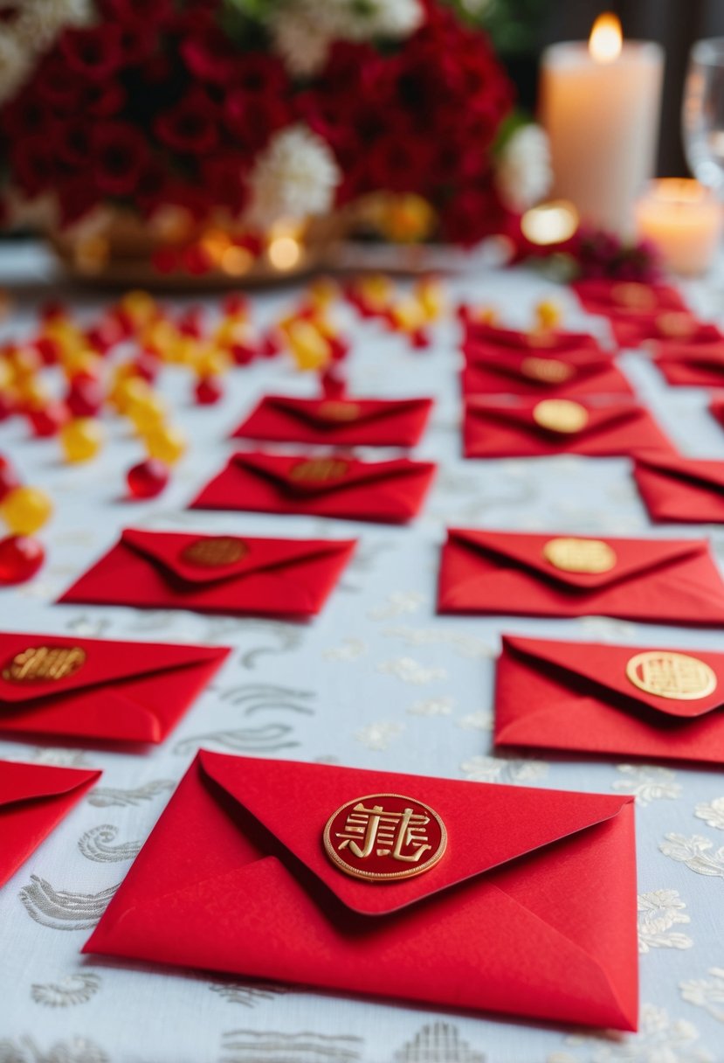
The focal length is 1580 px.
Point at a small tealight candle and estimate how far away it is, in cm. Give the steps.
Location: (680, 223)
Edge pixels: (659, 180), (705, 271)
Span in the image = sqrt((705 - 659)**2 + (271 - 180)**2) = 102 px
Actual span ~ 6.3 cm
Depth = focal length * actual span / span in the image = 1580 * 6.3 / 102 = 97.6 cm
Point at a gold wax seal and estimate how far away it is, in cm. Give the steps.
Location: (384, 837)
Edge pixels: (324, 839), (446, 837)
Span in the image = sqrt((446 - 324)**2 + (839 - 837)**2) = 122 px
Actual span ~ 2.9 cm
Depth = focal length * actual span / span in the image = 1580 * 2.9 / 122 = 37.6 cm
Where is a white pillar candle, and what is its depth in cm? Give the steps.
Location: (602, 121)
Edge pixels: (602, 16), (602, 226)
Span in the image = 226 - 16 = 210 px
Actual span ~ 14.1 cm
Depth = focal length * actual span / span in the image = 1580 * 14.1 / 210 = 106.1 cm
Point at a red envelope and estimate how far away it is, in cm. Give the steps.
Location: (389, 929)
Edge pixels: (131, 870), (631, 916)
Span in the image = sqrt((631 - 131)**2 + (916 - 870)**2) = 502 px
Actual span ~ 11.5 cm
Depth = focal length * actual span / span in the image = 1580 * 11.5 / 502 = 36.2 cm
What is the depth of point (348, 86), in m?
0.872
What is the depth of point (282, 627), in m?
0.503
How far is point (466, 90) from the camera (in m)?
0.907
